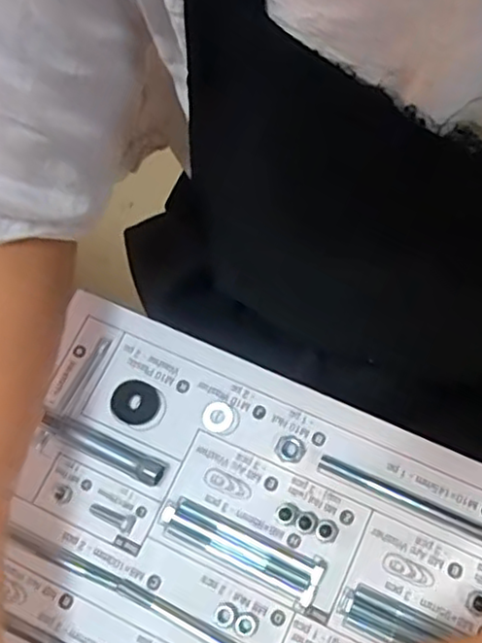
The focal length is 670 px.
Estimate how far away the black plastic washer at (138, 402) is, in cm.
45.3
